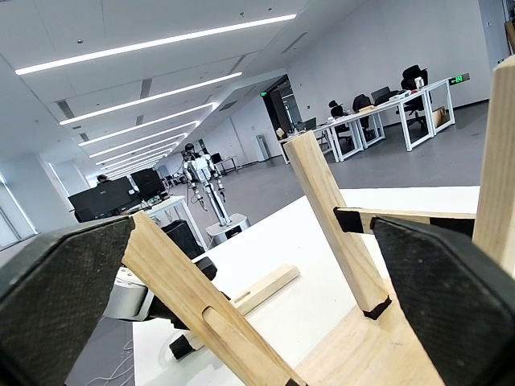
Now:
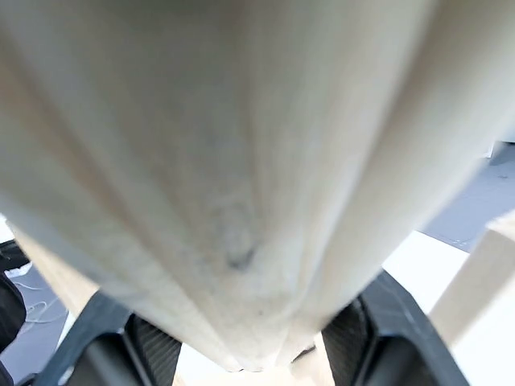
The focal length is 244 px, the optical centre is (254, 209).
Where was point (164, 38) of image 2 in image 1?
out of view
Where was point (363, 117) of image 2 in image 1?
out of view
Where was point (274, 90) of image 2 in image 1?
out of view
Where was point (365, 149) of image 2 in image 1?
out of view
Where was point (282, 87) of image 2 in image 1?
out of view
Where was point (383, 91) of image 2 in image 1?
out of view
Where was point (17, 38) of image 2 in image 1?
out of view
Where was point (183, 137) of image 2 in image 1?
out of view
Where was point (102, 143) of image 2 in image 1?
out of view
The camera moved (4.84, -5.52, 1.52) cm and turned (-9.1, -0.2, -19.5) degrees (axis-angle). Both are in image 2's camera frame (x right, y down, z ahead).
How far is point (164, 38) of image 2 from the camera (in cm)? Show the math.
Same point in image 1: out of view, so can't triangulate
Depth by eye ≈ 3.1 cm
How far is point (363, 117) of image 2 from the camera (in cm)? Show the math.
Same point in image 1: out of view, so can't triangulate
Depth by eye ≈ 3.7 cm
